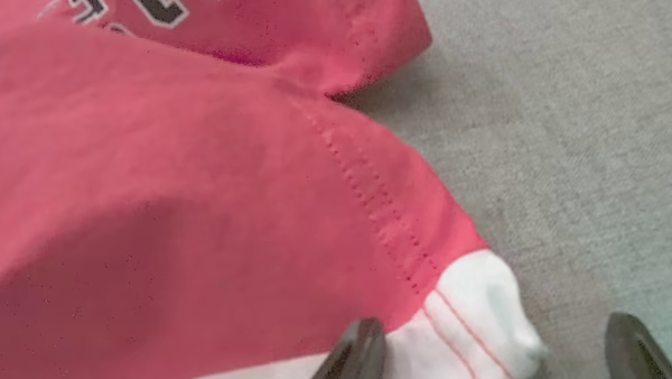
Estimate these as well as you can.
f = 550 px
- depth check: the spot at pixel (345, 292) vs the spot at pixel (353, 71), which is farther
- The spot at pixel (353, 71)
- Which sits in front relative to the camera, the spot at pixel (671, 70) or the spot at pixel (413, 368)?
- The spot at pixel (413, 368)
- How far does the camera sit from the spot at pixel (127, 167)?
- Roughly 11.9cm
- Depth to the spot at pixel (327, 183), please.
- Roughly 12.2cm
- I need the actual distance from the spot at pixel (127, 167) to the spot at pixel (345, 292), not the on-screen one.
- Roughly 4.7cm
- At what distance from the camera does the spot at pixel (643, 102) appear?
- Roughly 13.2cm
